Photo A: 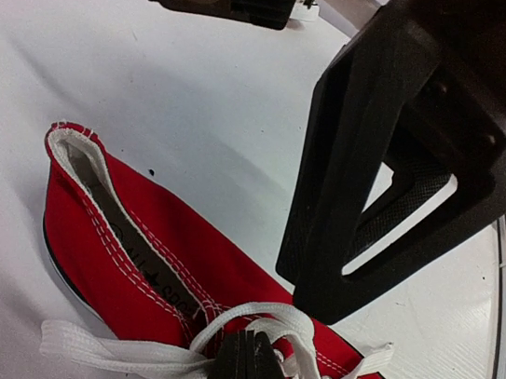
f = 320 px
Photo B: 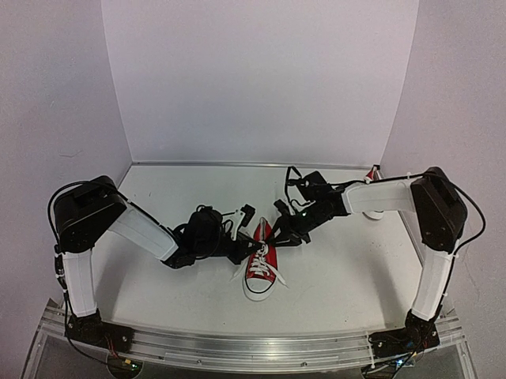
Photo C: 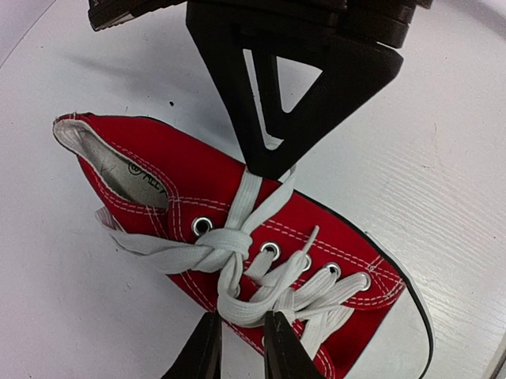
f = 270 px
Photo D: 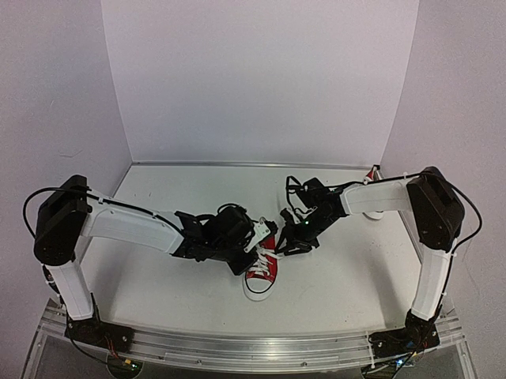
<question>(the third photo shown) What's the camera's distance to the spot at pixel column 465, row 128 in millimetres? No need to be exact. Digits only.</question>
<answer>162</answer>
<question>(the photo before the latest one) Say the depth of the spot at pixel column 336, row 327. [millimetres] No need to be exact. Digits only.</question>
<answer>110</answer>
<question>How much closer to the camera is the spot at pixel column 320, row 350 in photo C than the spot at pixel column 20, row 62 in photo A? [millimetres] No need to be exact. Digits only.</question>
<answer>93</answer>
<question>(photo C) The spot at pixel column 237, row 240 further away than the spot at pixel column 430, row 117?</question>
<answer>no</answer>
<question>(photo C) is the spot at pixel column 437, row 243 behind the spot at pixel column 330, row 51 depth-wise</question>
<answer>yes</answer>
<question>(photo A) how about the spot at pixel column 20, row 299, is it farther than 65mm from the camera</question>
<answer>yes</answer>
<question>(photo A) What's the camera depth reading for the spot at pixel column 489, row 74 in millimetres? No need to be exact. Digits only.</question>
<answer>67</answer>
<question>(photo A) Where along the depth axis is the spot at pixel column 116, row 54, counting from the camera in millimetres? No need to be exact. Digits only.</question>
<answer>240</answer>
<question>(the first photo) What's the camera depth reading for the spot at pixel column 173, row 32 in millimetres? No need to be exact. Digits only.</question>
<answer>291</answer>
